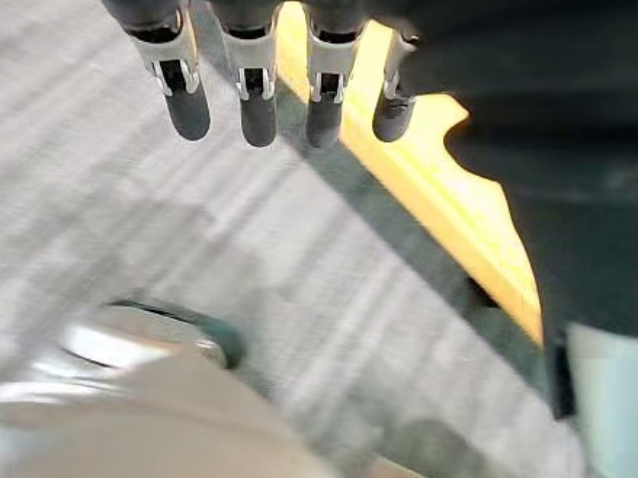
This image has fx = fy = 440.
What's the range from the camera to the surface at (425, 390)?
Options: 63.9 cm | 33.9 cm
63.9 cm
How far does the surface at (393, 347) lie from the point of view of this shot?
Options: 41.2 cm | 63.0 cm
63.0 cm
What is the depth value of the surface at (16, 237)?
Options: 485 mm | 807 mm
485 mm
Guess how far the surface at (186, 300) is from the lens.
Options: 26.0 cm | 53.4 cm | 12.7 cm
53.4 cm
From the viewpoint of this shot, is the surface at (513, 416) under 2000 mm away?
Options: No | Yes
Yes
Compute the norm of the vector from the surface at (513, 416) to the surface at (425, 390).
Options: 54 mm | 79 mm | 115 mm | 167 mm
167 mm
